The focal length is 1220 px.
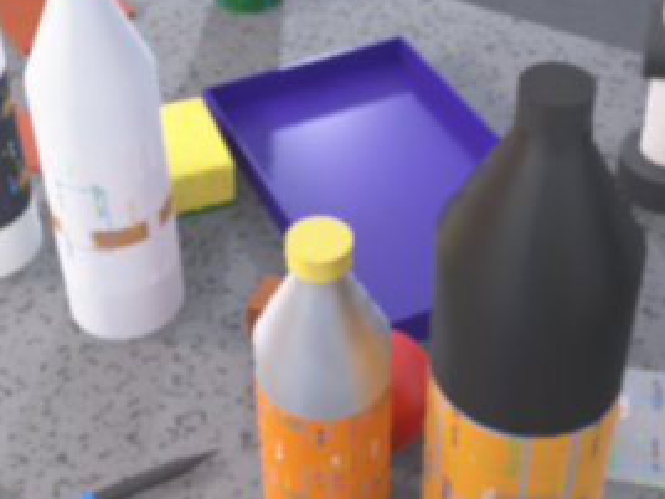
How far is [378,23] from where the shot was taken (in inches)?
42.37

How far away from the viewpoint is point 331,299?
0.56 m

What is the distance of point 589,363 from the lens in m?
0.52

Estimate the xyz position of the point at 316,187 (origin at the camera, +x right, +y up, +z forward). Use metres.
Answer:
(-0.012, 0.046, 0.905)

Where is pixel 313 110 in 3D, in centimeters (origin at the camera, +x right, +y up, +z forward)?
(-1.5, 11.2, 97.6)

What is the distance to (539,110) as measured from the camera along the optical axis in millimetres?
462

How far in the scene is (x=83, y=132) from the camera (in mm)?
685

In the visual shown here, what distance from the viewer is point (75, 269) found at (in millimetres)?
768

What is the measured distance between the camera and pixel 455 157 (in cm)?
92.9

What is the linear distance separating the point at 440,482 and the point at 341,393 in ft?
0.22

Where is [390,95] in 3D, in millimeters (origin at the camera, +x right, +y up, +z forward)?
(47, 125, 990)

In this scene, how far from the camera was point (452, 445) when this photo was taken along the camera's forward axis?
571 millimetres

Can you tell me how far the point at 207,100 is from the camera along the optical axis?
0.96m
